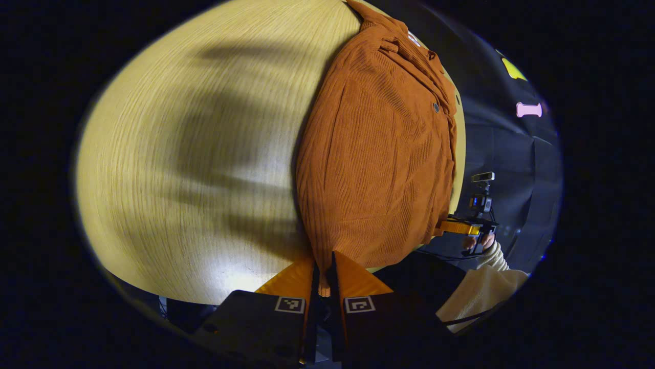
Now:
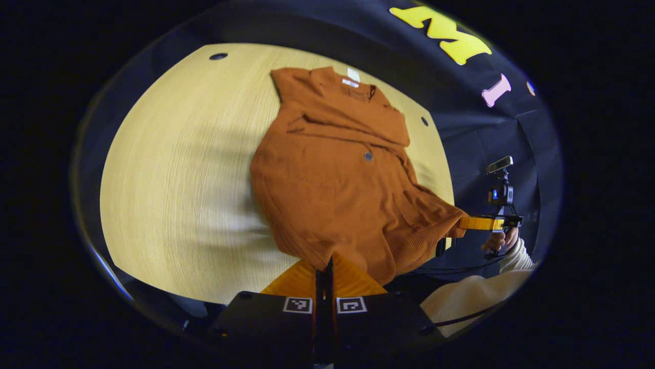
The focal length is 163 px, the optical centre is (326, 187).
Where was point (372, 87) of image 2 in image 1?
[431, 53]
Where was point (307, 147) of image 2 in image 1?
[394, 73]
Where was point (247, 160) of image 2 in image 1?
[325, 56]
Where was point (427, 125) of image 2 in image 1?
[458, 103]
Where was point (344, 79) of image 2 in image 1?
[408, 35]
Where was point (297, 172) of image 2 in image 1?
[388, 94]
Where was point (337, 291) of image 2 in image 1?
on the gripper
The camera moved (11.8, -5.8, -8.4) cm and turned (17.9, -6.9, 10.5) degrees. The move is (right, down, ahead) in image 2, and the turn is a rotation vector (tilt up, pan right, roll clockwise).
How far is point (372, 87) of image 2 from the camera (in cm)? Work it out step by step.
In image 1: (431, 53)
Lens distortion: too large to triangulate
Estimated depth ≈ 42.2 cm
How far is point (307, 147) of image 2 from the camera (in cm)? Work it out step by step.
In image 1: (394, 73)
Lens distortion: too large to triangulate
Estimated depth ≈ 28.0 cm
